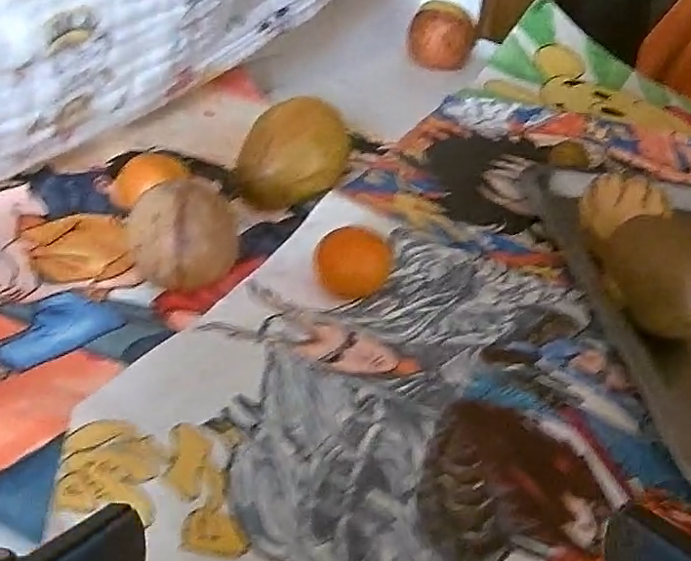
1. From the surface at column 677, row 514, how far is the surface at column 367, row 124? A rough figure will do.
369 mm.
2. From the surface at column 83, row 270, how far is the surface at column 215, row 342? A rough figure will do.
77 mm.
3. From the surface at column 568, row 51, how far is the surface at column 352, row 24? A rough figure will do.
243 mm.
